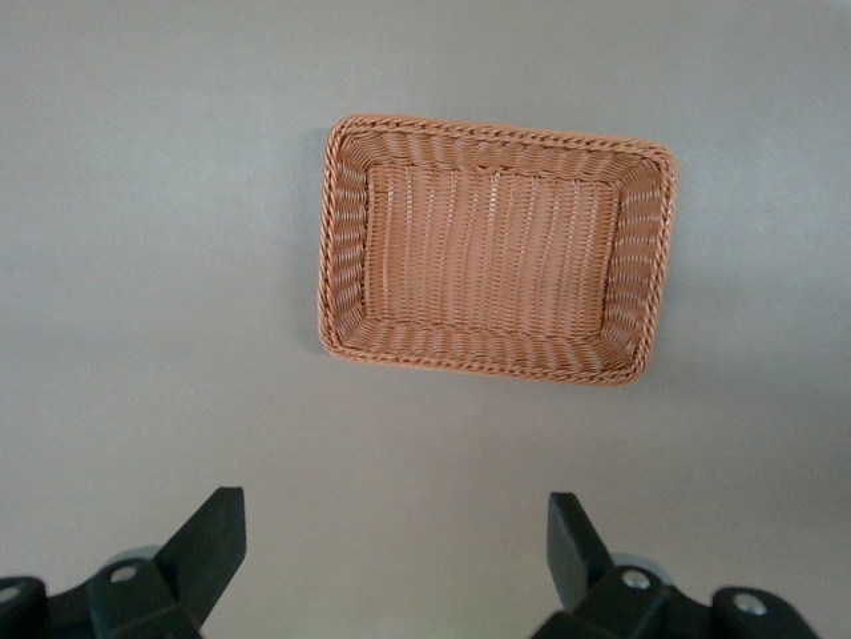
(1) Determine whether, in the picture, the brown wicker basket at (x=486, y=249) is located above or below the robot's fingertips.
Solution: above
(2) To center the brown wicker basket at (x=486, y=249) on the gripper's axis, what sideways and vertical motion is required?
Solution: 7.2 cm to the right, 11.0 cm up
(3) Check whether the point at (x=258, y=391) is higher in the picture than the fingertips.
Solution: yes
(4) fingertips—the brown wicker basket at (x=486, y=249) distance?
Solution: 43.9 cm
